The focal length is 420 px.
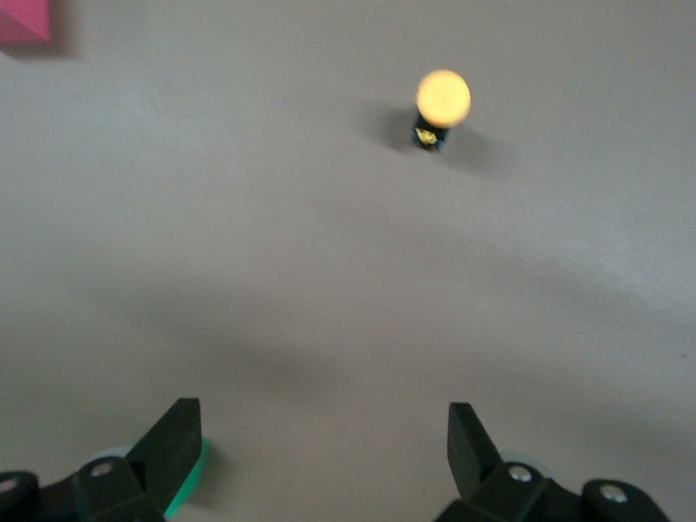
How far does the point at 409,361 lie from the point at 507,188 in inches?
7.05

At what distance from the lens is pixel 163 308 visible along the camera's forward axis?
398mm

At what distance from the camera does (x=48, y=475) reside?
0.407 meters

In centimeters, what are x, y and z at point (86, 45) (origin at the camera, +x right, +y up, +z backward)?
(-25.3, 21.0, -39.9)

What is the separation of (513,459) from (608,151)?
0.289 m

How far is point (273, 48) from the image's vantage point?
38.8 centimetres

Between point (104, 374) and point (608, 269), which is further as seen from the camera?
point (104, 374)

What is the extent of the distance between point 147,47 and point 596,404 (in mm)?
529

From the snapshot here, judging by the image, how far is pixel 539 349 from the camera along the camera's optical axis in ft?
1.237

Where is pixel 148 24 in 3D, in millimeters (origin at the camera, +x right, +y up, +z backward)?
(-192, 228, -395)

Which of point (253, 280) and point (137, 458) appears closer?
point (137, 458)

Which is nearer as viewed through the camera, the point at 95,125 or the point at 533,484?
the point at 533,484

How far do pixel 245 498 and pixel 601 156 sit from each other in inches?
17.82

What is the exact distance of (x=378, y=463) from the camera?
38.7 centimetres

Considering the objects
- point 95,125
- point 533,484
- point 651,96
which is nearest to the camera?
point 533,484

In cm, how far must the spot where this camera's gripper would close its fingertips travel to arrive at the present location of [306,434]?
24.7

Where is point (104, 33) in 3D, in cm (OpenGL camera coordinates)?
(-23.4, 22.1, -39.7)

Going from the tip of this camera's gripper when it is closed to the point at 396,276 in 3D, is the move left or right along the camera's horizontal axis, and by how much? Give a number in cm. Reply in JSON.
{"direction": "right", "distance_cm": 5.1}

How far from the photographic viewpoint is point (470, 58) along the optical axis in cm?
37.7

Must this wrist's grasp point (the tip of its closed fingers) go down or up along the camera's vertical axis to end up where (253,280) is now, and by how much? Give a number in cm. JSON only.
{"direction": "up", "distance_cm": 4.9}

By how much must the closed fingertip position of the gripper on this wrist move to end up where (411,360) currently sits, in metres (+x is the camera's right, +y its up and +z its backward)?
(0.065, -0.024, -0.220)

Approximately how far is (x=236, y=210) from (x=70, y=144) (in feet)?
0.578

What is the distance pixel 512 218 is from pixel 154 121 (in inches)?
13.55

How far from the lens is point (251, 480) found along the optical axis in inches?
15.49

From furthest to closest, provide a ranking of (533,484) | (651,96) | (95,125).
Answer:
(95,125)
(651,96)
(533,484)

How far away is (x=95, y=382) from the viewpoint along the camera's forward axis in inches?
15.86

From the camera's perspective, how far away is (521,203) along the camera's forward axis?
0.376m
